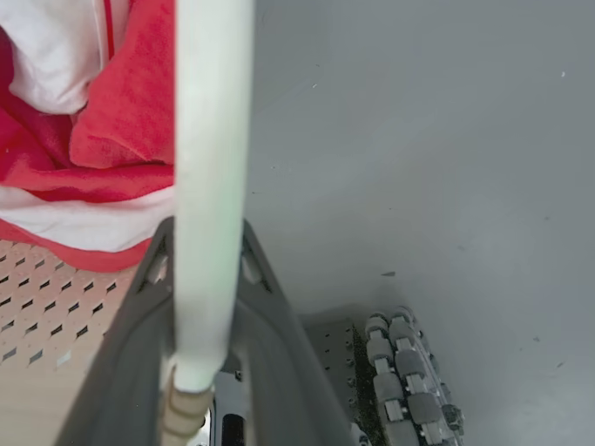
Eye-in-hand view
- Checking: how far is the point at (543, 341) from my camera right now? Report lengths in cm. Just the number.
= 48
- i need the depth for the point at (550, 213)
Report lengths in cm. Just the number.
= 43
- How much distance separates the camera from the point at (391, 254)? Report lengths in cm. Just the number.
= 46
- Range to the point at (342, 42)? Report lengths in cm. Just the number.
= 39
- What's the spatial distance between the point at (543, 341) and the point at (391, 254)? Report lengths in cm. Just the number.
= 17
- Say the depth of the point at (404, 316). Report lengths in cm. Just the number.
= 43
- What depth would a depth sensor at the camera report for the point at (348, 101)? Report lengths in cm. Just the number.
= 41
